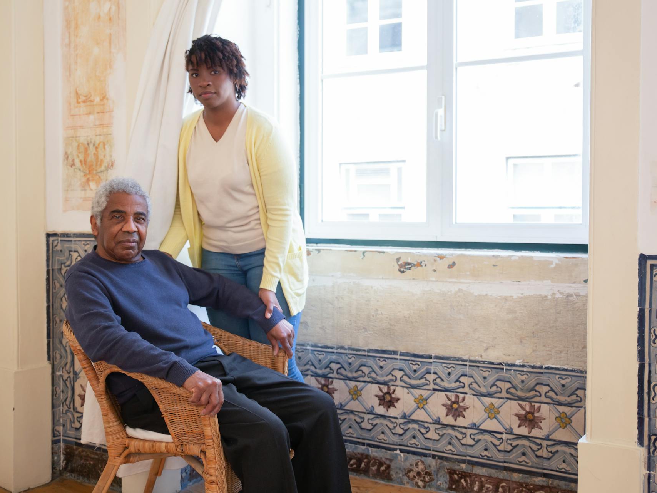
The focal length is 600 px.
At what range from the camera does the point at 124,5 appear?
8.51ft

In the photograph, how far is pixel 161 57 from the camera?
94.1 inches

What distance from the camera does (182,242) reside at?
240cm

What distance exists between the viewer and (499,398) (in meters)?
2.43

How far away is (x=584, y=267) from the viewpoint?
7.64 feet

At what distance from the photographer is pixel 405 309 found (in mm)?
2593

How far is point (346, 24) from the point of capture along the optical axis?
2.95 metres

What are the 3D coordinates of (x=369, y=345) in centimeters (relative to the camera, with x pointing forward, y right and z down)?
(267, 18, 44)

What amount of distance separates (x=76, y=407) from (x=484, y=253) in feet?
6.42

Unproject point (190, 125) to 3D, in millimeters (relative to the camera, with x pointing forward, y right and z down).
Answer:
(2358, -540, -474)

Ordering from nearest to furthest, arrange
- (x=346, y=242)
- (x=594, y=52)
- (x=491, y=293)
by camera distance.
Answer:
(x=594, y=52), (x=491, y=293), (x=346, y=242)

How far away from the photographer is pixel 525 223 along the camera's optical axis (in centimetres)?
255

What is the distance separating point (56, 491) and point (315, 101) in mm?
2169

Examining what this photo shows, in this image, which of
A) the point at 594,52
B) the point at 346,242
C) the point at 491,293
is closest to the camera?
the point at 594,52

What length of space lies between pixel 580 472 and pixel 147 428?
1341mm

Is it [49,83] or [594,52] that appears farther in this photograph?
[49,83]

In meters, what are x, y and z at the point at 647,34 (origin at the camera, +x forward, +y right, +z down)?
(1.71, 0.90, -0.60)

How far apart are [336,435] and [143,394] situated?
627 millimetres

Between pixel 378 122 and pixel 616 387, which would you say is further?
pixel 378 122

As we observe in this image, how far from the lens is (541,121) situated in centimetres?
258

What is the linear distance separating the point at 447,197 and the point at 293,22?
1.17 m

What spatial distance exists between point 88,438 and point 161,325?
1.95ft

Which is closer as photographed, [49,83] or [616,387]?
[616,387]
